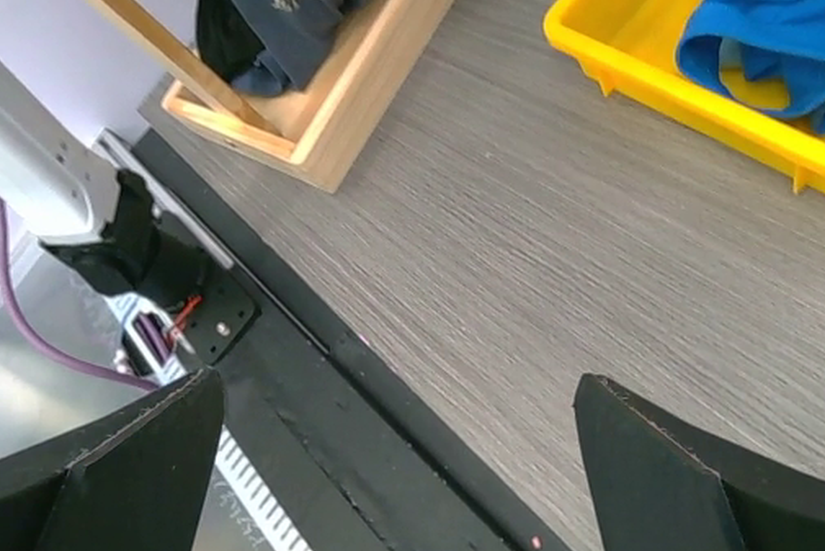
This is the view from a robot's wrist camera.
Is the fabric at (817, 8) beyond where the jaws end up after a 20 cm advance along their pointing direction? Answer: Yes.
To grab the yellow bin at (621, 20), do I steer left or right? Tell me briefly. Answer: Right, that's it.
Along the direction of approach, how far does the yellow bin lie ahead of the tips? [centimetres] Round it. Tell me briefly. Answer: 39 cm more.
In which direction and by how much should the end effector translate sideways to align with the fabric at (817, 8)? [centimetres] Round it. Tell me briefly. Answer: Something like 22 cm right.
